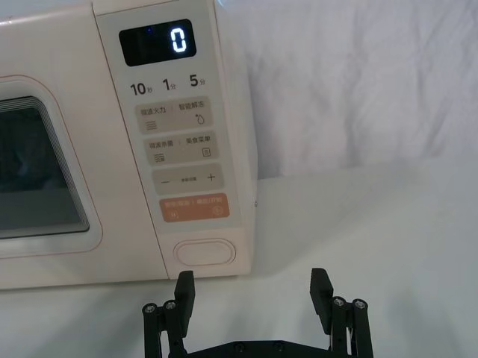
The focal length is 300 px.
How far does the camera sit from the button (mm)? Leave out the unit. 266
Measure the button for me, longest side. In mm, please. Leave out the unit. 54
